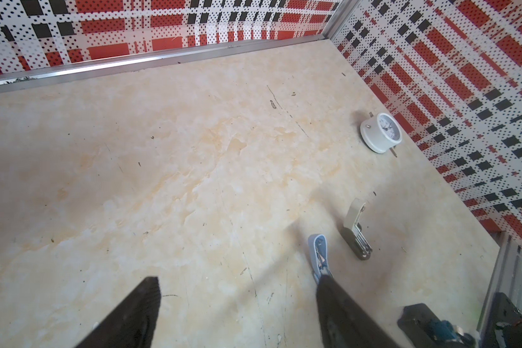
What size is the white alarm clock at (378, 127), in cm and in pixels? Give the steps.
Physical size ≈ 7.8 cm
Opposite edges: (372, 117), (390, 147)
Apparent size = √((390 - 372)² + (147 - 117)²) = 35 px
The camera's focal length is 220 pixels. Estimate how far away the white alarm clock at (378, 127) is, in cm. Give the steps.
Depth = focal length · physical size / apparent size = 220 · 7.8 / 35 = 49.0 cm
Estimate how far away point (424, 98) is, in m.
0.615
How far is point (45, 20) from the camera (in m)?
0.316
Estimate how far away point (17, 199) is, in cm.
25.5
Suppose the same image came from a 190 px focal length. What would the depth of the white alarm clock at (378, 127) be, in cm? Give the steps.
Depth = focal length · physical size / apparent size = 190 · 7.8 / 35 = 42.3 cm
